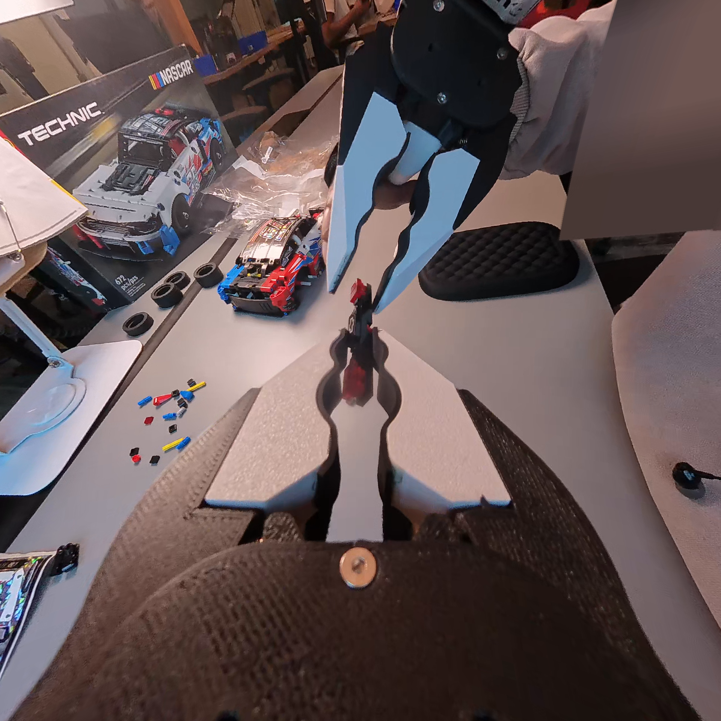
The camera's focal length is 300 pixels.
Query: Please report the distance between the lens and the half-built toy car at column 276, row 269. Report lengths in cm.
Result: Approximately 42 cm
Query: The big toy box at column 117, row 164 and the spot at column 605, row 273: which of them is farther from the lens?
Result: The big toy box at column 117, row 164
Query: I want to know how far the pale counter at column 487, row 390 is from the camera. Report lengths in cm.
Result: Approximately 29 cm
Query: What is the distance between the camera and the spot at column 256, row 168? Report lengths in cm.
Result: Approximately 64 cm
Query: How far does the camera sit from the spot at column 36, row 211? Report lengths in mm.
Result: Approximately 386 mm
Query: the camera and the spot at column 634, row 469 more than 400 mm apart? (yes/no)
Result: No
